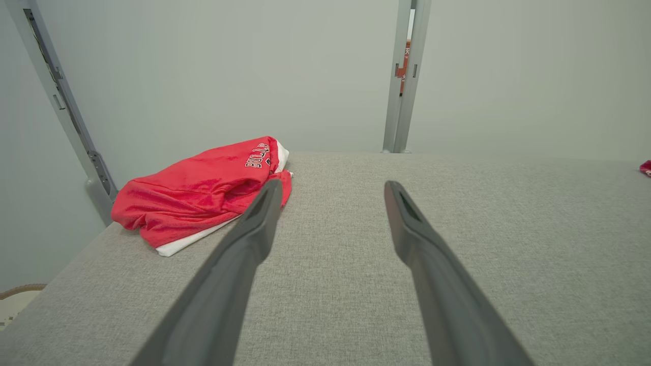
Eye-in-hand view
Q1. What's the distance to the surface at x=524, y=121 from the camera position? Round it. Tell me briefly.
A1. The surface at x=524, y=121 is at a depth of 75 centimetres.

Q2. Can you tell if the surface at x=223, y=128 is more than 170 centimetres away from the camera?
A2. No.

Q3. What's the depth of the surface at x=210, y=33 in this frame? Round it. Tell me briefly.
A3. Looking through the camera, the surface at x=210, y=33 is about 65 centimetres away.

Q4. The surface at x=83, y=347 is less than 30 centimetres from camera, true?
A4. Yes.

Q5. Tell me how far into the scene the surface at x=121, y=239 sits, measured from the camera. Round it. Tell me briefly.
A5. From the viewpoint of this photo, the surface at x=121, y=239 is 29 centimetres away.

